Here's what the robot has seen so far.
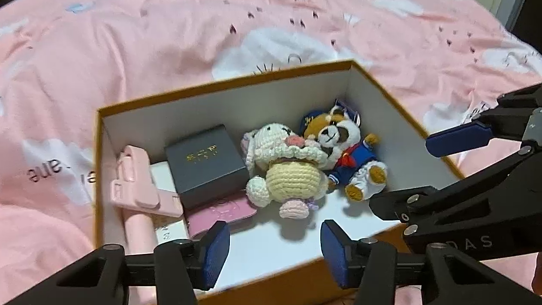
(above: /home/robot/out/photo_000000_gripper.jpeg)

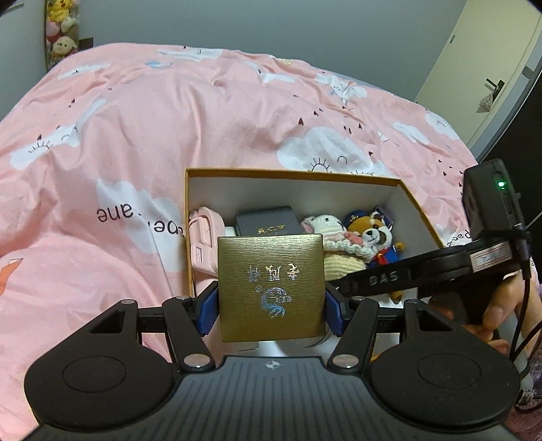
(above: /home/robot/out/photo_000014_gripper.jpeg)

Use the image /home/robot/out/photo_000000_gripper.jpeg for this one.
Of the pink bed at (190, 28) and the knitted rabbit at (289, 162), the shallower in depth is the knitted rabbit.
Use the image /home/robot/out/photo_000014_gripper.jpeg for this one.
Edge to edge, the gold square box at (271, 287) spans 5 centimetres.
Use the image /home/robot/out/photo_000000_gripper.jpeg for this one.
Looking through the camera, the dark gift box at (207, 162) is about 32 centimetres away.
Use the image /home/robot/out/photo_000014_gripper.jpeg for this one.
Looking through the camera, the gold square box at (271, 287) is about 12 centimetres away.
